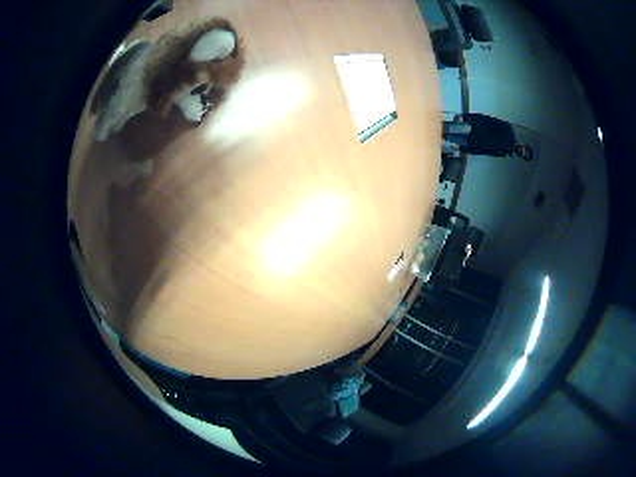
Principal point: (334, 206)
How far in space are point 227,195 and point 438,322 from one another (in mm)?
5123

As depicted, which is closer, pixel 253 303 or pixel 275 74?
pixel 275 74

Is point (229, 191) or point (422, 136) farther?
point (422, 136)

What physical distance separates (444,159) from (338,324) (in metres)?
2.811

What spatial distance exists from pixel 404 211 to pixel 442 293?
4.625m

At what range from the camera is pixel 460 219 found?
4.514 feet

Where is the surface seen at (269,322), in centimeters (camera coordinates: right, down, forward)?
(-12.6, 23.3, 22.3)

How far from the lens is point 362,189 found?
0.300 meters

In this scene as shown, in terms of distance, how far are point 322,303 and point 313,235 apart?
216 mm

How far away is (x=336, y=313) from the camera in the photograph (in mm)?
407

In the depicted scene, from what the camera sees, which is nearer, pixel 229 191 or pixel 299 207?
pixel 229 191

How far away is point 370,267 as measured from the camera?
465mm

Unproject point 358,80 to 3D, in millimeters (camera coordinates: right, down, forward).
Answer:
(42, -207, 207)

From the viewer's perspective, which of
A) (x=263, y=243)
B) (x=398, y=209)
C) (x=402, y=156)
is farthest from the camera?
(x=398, y=209)

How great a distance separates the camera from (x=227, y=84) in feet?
0.314

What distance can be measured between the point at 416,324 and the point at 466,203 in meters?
3.418

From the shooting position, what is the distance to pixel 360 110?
23.2 centimetres

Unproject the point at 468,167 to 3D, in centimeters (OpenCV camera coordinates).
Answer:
(234.5, -60.3, 201.1)

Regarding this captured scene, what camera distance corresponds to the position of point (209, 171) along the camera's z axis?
11.8 cm

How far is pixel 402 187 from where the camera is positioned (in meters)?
0.454

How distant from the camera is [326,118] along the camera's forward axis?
19.3 cm

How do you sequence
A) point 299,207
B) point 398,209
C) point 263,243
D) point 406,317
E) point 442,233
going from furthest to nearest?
point 406,317 > point 442,233 > point 398,209 > point 299,207 > point 263,243

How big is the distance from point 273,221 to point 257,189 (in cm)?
4.7
